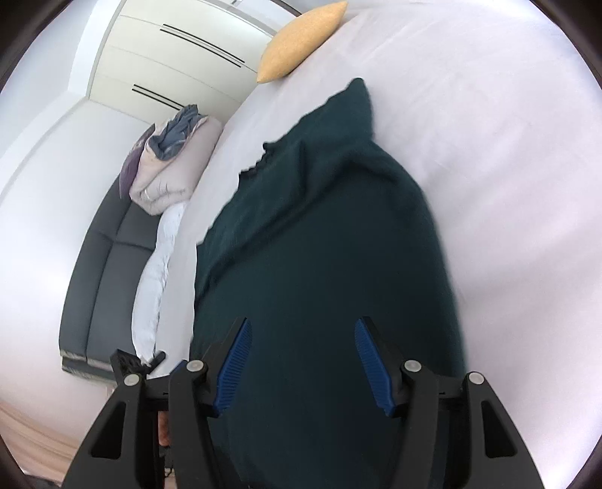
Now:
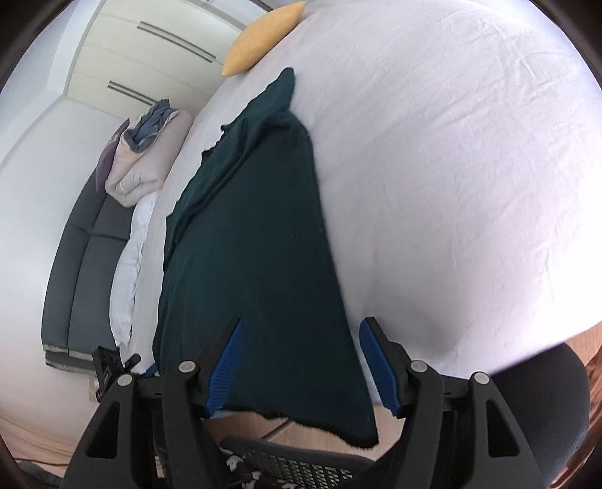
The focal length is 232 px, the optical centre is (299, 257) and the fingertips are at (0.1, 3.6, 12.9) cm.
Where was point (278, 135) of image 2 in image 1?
[367, 182]
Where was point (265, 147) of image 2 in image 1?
[344, 194]
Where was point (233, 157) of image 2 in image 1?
[292, 198]
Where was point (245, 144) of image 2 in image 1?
[309, 182]
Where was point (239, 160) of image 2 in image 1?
[302, 205]
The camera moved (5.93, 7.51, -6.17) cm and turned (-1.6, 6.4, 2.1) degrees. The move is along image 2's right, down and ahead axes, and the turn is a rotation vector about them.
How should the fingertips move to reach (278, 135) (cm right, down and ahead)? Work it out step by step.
Match in image 1: (367, 182)
Lens distortion: too large to triangulate
Estimated depth ≈ 23.5 cm
Right of the camera ≈ -2.3 cm
Down from the camera ≈ -13.9 cm
From the fingertips = (right, down, depth) - fingertips = (-2.3, -13.9, 23.5) - (0.1, 3.6, 12.9) = (-2.4, -17.5, 10.6) cm
Is that point where the fingertips would close? no
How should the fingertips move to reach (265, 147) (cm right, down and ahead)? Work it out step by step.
Match in image 1: (344, 194)
Lens distortion: too large to triangulate
Estimated depth ≈ 25.3 cm
Right of the camera ≈ -4.0 cm
Down from the camera ≈ -13.2 cm
From the fingertips = (right, down, depth) - fingertips = (-4.0, -13.2, 25.3) - (0.1, 3.6, 12.9) = (-4.1, -16.8, 12.4) cm
Is that point where the fingertips would close? no
